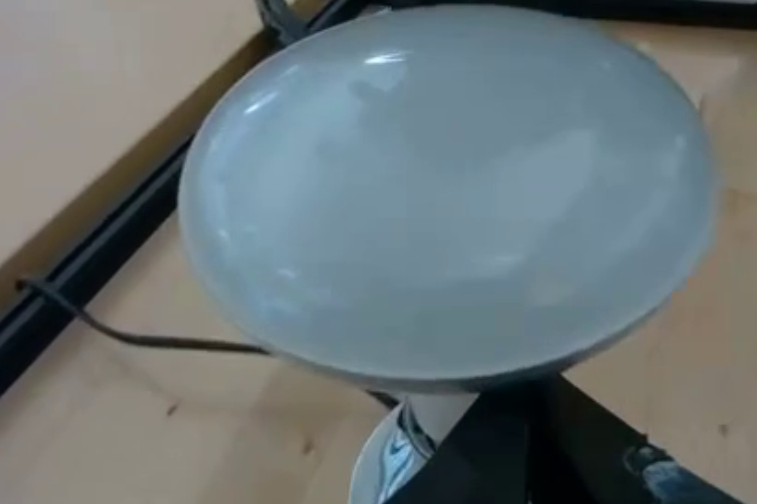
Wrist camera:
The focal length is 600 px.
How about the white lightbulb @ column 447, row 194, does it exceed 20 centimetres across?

No

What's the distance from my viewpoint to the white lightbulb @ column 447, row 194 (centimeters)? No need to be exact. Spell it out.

Ten centimetres

